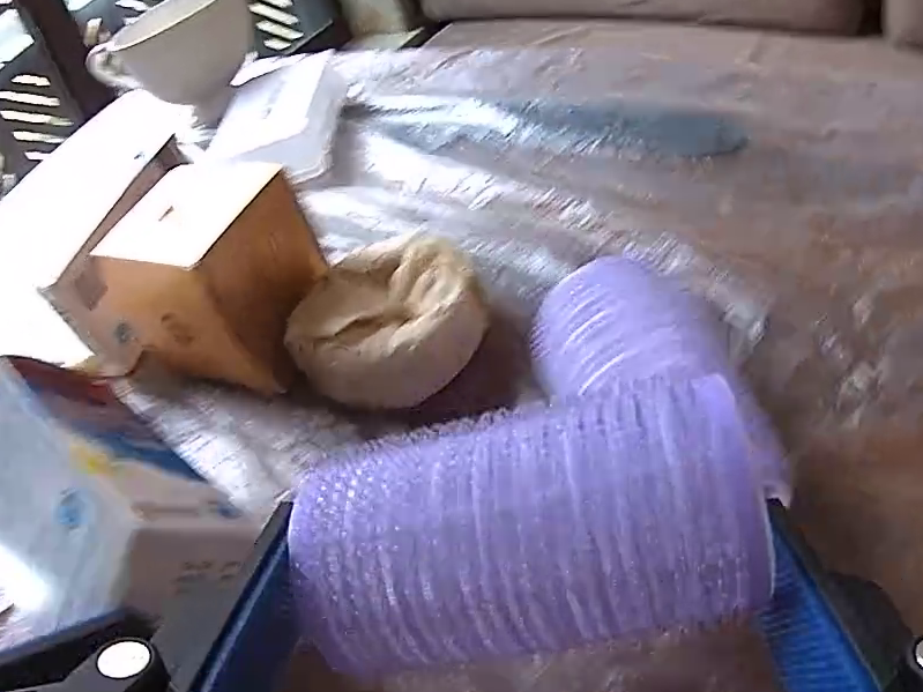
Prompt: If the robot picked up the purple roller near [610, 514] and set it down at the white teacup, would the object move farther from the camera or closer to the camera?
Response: farther

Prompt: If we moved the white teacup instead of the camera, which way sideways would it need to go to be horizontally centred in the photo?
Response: right

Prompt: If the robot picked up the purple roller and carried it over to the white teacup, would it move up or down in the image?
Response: up

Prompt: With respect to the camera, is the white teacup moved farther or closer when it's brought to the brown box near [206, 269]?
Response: closer

